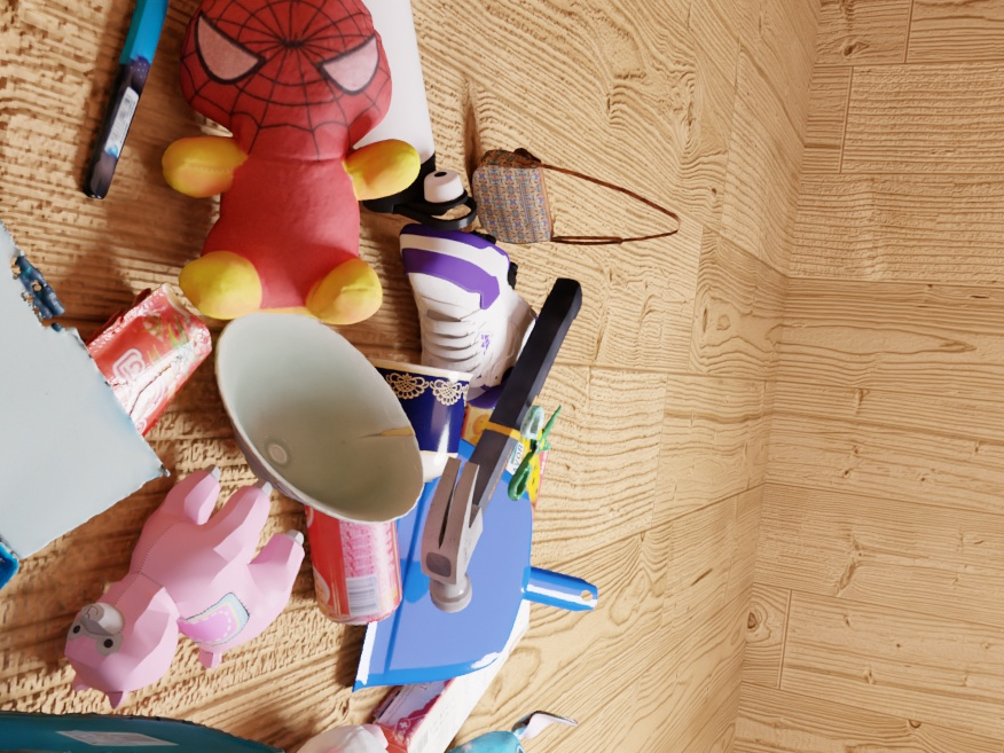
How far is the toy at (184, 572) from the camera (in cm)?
63.0
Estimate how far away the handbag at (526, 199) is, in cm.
94.6
